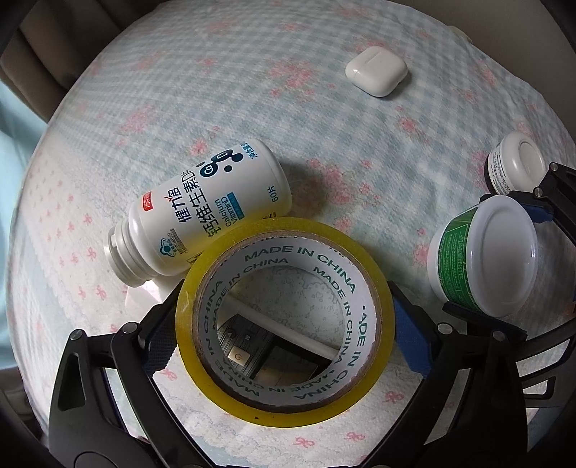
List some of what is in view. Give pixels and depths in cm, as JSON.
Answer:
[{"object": "white earbud case", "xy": [376, 70], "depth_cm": 15.8}, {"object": "white stick", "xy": [288, 333], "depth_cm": 13.4}, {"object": "white calcium bottle", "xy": [212, 212], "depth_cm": 12.1}, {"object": "yellow tape roll", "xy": [230, 392], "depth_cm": 7.3}]

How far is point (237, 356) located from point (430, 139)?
0.757ft

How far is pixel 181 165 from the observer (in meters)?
0.179

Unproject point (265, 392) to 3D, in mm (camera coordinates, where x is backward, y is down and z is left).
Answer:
(-82, 74, 10)

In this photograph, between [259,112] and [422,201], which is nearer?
[422,201]

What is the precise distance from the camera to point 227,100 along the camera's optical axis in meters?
0.190

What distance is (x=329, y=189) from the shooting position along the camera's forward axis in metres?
0.156

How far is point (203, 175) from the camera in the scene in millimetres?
122

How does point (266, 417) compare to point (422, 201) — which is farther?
point (422, 201)

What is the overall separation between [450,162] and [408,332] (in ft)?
0.491

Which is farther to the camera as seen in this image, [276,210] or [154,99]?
[154,99]

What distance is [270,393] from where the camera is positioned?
0.082 m

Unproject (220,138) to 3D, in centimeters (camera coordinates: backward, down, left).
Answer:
(-18.0, -8.2, 5.9)

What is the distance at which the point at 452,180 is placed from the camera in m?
0.142

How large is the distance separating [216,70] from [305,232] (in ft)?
0.768

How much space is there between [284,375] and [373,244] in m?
0.108

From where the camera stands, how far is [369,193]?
150 millimetres

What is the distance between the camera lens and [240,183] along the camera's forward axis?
4.82 inches
